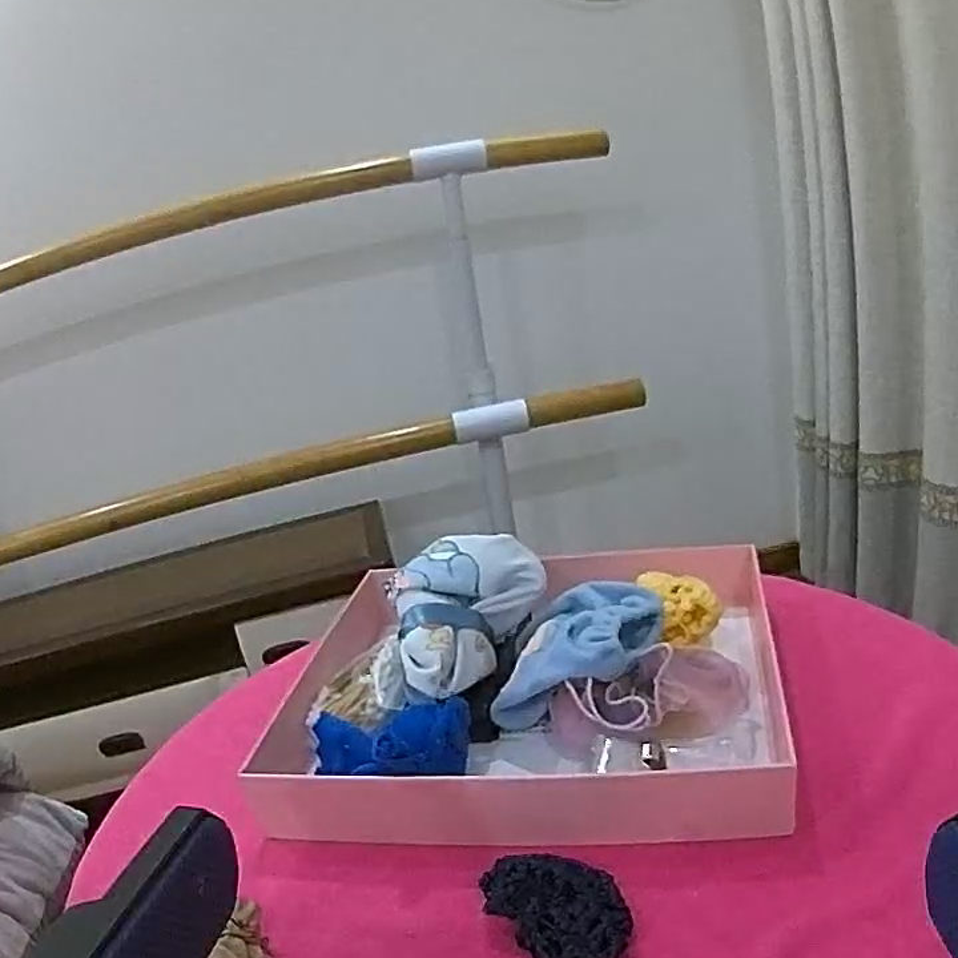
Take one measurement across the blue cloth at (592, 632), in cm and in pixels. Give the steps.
True size ~ 10.5 cm
Edges: (505, 684), (657, 594)
Apparent size = sqrt((657 - 505)**2 + (684 - 594)**2) = 177 px
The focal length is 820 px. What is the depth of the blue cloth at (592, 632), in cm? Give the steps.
Distance from the camera = focal length * true size / apparent size = 820 * 10.5 / 177 = 48.6 cm
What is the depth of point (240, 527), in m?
1.712
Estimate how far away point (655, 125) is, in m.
1.630
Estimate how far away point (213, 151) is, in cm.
138.3
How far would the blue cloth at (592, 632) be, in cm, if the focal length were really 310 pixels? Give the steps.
Distance from the camera = focal length * true size / apparent size = 310 * 10.5 / 177 = 18.4 cm
